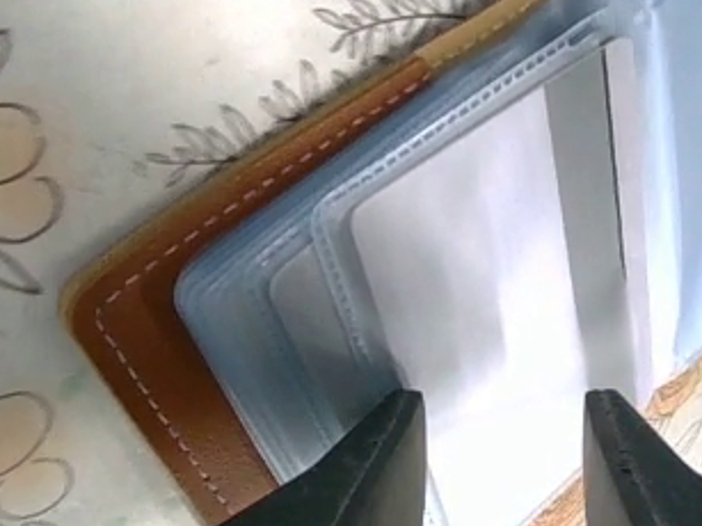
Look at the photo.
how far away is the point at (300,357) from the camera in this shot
14.3 cm.
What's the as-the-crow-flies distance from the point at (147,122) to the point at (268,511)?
4.9 cm.
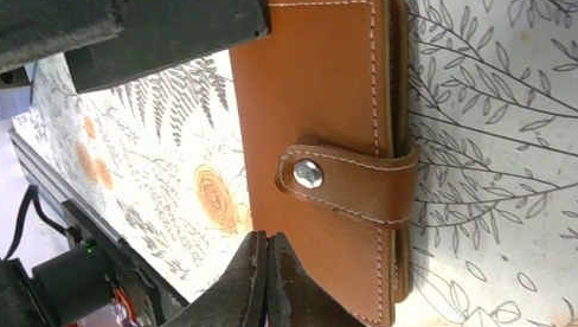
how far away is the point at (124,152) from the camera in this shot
35.3 cm.
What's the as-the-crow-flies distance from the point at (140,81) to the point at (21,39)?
21.8 cm.
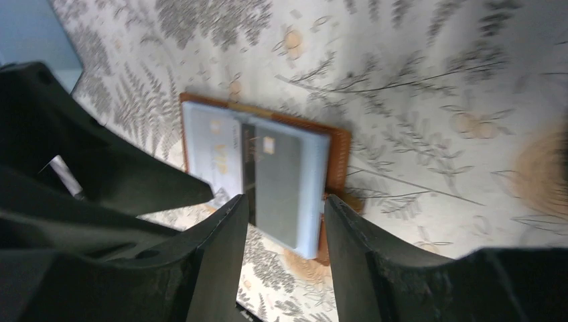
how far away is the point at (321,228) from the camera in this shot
20.4 cm.
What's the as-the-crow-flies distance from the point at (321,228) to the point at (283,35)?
13.0 cm.
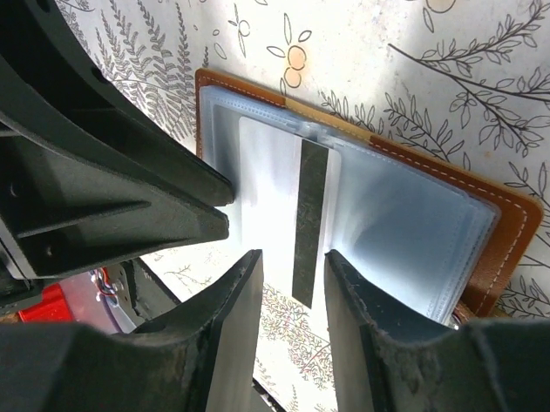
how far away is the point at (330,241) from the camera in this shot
16.0 cm.
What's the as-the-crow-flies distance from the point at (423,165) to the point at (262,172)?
7.3 cm.
